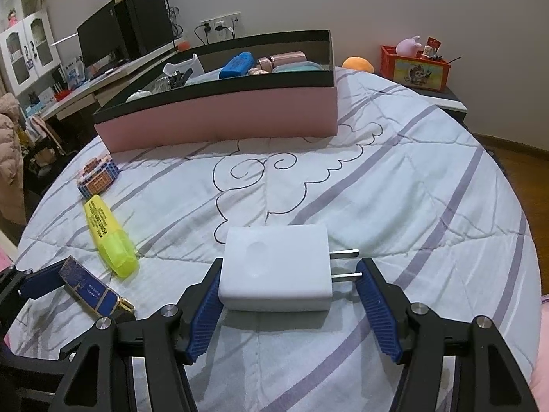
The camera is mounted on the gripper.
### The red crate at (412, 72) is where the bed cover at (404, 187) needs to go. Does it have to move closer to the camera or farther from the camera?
farther

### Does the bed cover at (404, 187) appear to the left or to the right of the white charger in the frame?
right

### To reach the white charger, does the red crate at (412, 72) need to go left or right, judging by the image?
left

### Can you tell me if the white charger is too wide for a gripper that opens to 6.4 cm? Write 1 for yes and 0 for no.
0

